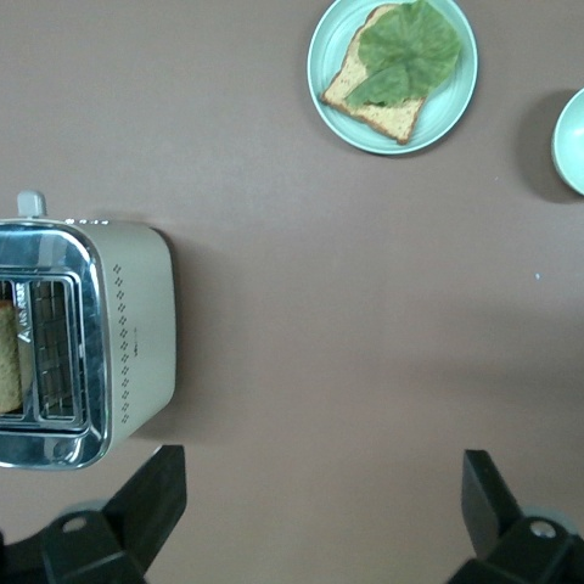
Looking at this wrist-camera photo, should the end effector go up or down to be pointed right at the toaster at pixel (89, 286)?

Up from the camera's view.

In the left-right direction, how far is the toaster from the fingers?

24.3cm to the left.

What's the along-axis gap between the gripper tips and the toaster?

28.7cm or so.

